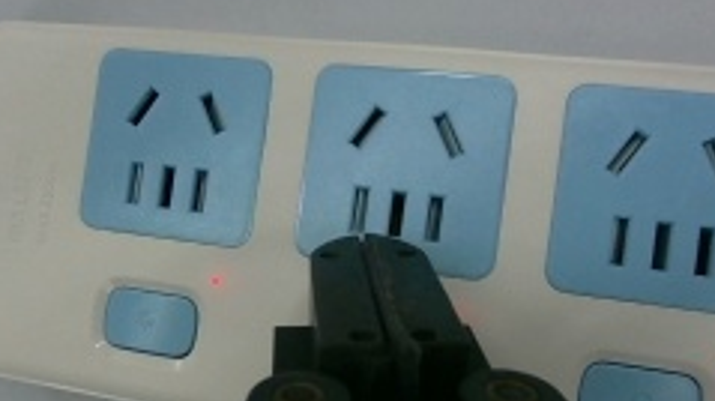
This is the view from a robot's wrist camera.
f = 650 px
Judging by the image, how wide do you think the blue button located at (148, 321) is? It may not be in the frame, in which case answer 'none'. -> About 0.4 inches.
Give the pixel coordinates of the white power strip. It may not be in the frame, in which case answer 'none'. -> (411, 231)
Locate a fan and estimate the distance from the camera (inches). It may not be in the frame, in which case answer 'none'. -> none
